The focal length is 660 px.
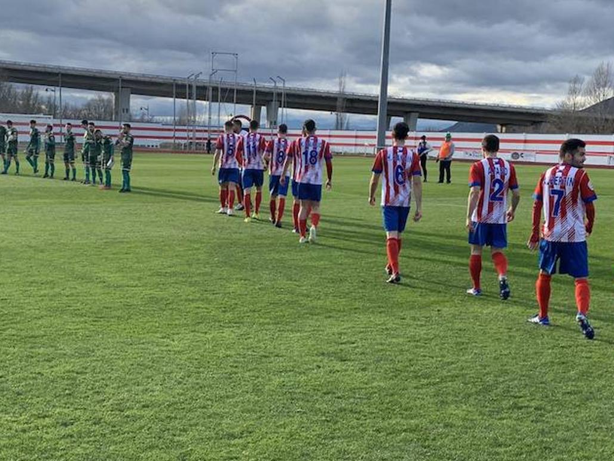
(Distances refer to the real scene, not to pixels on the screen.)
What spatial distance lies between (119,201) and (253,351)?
12732 mm

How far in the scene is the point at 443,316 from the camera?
6.93m

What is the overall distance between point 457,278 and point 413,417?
4.95m

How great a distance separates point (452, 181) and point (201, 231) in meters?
18.6

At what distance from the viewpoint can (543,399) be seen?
4641 mm

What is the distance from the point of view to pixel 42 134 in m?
48.7

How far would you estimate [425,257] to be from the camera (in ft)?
34.3

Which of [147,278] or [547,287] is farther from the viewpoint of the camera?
[147,278]

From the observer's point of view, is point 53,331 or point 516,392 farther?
point 53,331

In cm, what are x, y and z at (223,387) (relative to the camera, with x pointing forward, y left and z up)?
(474, 60, -111)

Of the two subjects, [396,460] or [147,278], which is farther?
[147,278]

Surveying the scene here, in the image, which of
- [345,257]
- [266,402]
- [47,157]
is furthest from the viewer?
[47,157]

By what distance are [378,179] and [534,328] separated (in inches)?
124

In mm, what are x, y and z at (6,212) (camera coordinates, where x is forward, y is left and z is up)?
(14451, 6465, 380)

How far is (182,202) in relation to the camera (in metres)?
17.6

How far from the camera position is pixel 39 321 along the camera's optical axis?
625 cm

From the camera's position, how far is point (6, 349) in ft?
17.6

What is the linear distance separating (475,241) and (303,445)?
4558 millimetres

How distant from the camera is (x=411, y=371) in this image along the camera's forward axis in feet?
16.9

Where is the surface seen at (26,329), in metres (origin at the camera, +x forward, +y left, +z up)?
(5.98, 2.50, -0.88)

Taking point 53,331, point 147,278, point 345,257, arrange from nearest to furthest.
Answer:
point 53,331 → point 147,278 → point 345,257

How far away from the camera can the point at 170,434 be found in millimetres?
3955

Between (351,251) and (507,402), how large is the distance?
252 inches
